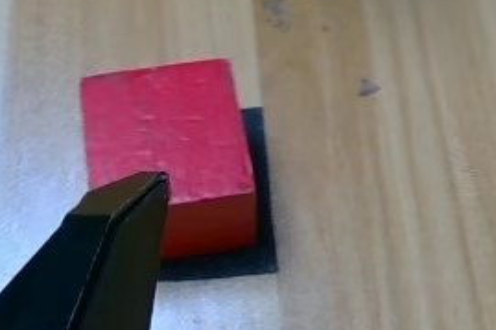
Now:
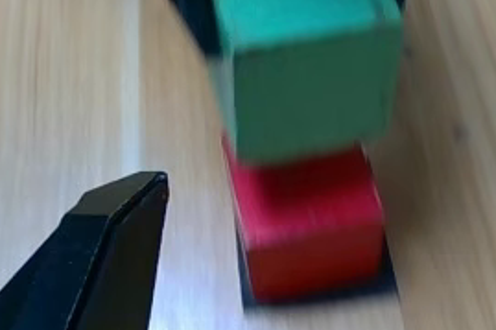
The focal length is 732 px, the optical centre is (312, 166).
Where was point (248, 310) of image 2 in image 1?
hidden
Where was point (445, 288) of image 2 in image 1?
[329, 262]
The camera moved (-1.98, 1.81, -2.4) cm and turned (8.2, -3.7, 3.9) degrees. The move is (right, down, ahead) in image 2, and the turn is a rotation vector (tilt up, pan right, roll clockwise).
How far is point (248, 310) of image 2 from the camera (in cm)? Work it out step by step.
Match in image 1: hidden, so can't triangulate
Depth by eye ≈ 22.0 cm
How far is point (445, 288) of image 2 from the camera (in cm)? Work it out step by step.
Match in image 1: (329, 262)
Lens distortion: small
Corrected for the turn = (329, 262) rotated by (-8.2, 3.7, -3.9) degrees = (388, 369)
Shift in y = 369 - 288 = 81 px
Pixels from centre = 369 - 166 = 203 px
Depth = (focal length × move down - pixels from centre × move ahead) / shift = (732 × 1.81 - 203 × (-2.4)) / 81 = (1324.92 - (-487.2)) / 81 = 1812.12 / 81 = 22.4 cm
